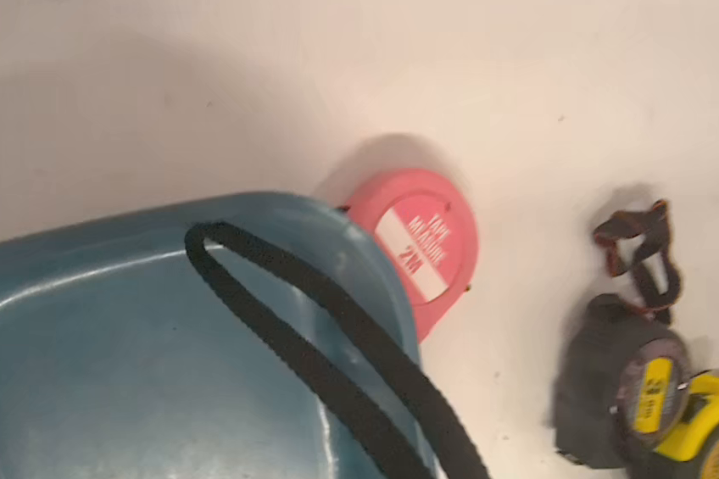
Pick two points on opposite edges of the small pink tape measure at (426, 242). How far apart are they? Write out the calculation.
Physical size ≈ 5.9 cm
Edge pixels: (387, 172), (458, 298)
Size in pixels = √((458 − 387)² + (298 − 172)²) = 145 px
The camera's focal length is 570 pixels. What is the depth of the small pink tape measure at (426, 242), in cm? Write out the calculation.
Distance = focal length × physical size / size in pixels = 570 × 5.9 / 145 = 23.2 cm
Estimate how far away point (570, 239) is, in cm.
28.3
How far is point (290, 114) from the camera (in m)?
0.227
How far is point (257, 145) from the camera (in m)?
0.224
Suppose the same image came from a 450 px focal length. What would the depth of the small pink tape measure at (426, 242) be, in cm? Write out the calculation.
Distance = focal length × physical size / size in pixels = 450 × 5.9 / 145 = 18.3 cm
